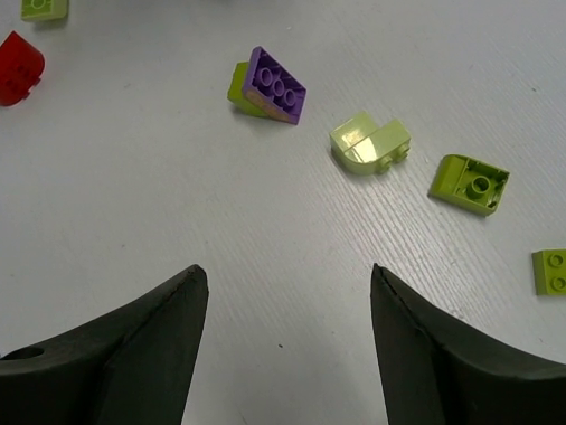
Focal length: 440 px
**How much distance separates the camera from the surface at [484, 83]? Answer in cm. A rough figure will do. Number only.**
35

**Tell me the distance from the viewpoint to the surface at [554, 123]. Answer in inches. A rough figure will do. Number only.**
13

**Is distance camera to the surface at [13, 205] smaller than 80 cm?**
Yes

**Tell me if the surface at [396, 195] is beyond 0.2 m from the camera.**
Yes

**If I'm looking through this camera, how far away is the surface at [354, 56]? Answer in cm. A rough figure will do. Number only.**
37

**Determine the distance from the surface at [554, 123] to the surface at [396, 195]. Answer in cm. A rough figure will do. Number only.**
13

